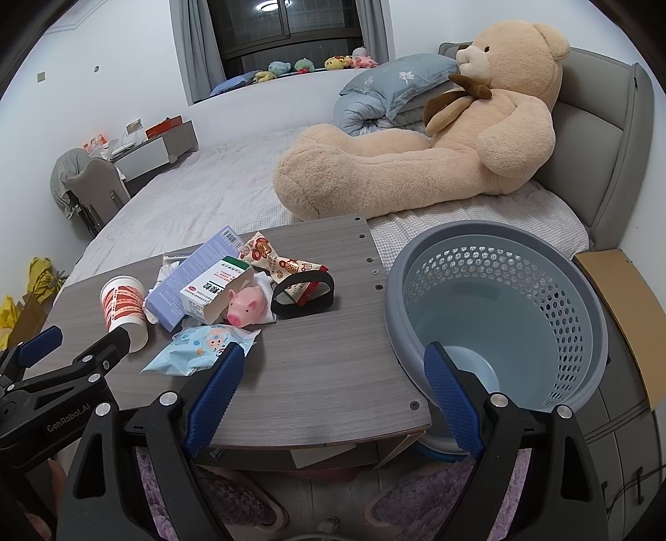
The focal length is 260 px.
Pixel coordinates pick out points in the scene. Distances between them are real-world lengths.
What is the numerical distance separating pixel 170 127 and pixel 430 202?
5.557 ft

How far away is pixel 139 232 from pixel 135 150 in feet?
3.097

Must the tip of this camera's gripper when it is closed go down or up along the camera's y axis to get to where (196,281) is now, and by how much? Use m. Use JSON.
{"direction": "up", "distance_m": 0.040}

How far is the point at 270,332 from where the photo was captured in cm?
24.9

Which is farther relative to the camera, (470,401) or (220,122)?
(220,122)

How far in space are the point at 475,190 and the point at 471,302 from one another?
34.2cm

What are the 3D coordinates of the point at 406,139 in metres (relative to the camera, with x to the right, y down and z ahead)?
(0.227, -0.459, 0.697)

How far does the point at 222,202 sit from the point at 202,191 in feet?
0.647

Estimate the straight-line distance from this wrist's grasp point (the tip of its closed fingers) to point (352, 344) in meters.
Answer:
0.103

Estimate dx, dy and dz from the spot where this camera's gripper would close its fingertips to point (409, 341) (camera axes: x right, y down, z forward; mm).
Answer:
(58, 9, 63)

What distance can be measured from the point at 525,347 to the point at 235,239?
1.486 feet

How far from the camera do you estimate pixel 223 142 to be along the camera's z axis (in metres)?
1.516

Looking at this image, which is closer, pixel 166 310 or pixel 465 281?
pixel 166 310

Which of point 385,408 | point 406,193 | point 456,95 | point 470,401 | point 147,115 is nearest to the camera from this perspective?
point 470,401

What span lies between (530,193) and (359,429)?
2.788 feet

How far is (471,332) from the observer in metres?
0.399

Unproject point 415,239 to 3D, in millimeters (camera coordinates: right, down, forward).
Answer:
(93, -52, 282)

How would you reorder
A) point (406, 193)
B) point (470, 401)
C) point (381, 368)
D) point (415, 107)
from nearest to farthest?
point (470, 401) < point (381, 368) < point (406, 193) < point (415, 107)

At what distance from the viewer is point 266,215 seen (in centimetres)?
62.6

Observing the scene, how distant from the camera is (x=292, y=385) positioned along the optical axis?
207mm

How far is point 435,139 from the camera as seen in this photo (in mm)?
683

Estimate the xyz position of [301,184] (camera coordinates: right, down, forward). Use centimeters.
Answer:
(-6.0, -17.9, 43.2)

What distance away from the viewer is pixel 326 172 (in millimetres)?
424

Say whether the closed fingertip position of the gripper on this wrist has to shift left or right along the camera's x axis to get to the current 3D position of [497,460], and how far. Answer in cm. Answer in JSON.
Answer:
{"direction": "right", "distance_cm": 4.2}

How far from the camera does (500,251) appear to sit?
0.303 meters

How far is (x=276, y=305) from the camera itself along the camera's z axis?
26.0cm
